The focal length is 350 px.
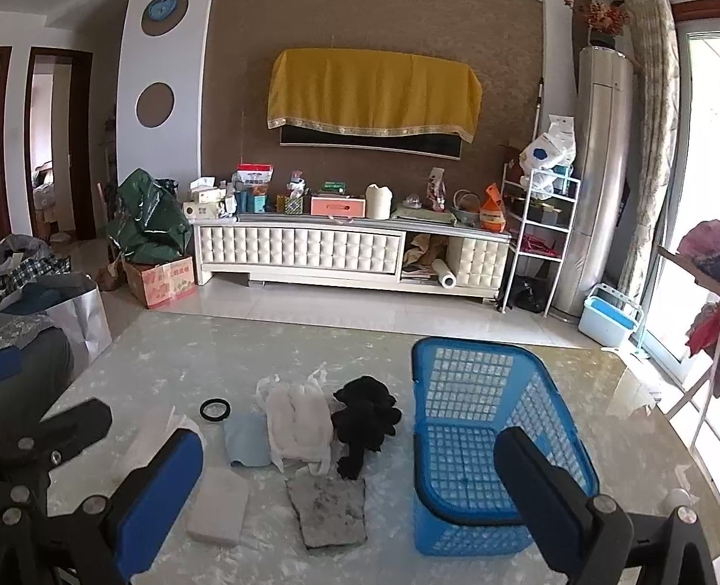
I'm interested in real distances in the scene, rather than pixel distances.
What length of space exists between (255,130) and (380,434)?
1.992 m

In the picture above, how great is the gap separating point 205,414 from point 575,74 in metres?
2.549

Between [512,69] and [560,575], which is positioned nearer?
[560,575]

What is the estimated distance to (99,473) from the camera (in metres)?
0.308

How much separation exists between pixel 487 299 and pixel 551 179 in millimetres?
816

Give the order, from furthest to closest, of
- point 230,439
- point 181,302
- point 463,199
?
point 463,199 → point 181,302 → point 230,439

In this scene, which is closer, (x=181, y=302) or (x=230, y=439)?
(x=230, y=439)

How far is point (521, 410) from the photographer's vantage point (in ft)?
1.315

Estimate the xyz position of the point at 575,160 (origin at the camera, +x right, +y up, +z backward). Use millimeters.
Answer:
(1248, 803, -1639)

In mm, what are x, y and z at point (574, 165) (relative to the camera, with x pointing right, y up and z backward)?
(1241, 774, -1643)

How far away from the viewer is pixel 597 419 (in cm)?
49.3

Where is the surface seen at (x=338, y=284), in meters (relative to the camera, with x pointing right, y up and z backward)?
(-0.116, 0.044, -1.901)

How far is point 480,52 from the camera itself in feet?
5.390

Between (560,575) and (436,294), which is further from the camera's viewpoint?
(436,294)

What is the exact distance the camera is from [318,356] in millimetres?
613

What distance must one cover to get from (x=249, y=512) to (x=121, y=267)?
2.063 metres

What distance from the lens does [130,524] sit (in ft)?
0.174

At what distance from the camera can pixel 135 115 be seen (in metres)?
1.764

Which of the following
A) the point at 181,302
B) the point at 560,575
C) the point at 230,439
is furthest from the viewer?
the point at 181,302

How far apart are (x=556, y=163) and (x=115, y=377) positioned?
200.2 centimetres

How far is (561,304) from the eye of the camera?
6.227 ft

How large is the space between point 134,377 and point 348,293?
1.460m

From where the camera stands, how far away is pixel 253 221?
5.638ft
